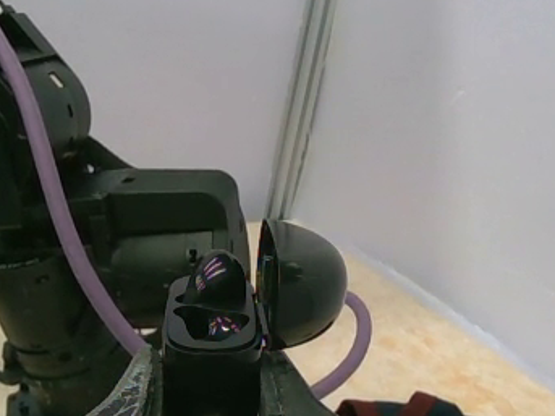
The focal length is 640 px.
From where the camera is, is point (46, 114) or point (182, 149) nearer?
point (46, 114)

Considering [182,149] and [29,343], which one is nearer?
[29,343]

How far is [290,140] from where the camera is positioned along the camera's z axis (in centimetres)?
99.9

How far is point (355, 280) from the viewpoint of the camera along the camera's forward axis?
831mm

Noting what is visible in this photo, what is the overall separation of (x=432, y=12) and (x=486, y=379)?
439mm

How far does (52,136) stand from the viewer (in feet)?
0.860

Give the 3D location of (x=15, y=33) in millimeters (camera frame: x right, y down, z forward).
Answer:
(-116, -77, 282)

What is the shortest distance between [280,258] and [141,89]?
0.763 metres

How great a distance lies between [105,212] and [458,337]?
56.6 cm

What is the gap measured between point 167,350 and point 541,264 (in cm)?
65.1

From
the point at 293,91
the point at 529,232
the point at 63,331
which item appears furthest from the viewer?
the point at 293,91

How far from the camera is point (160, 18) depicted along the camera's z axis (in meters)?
0.833

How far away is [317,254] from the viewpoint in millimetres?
134

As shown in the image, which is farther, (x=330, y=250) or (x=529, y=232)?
(x=529, y=232)

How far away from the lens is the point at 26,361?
0.968 feet

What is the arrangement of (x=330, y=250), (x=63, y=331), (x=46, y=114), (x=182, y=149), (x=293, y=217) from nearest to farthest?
(x=330, y=250), (x=46, y=114), (x=63, y=331), (x=182, y=149), (x=293, y=217)

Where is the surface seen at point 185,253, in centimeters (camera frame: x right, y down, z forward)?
(-4.0, 2.0, 27.1)

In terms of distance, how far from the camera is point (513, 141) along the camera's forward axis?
0.720 meters

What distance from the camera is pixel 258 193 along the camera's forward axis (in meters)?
1.028

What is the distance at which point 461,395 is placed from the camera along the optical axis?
0.622 meters

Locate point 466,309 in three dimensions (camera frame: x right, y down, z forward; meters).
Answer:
(0.230, 0.125, 0.776)

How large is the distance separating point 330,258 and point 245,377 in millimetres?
31

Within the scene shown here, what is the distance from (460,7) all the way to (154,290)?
623 mm
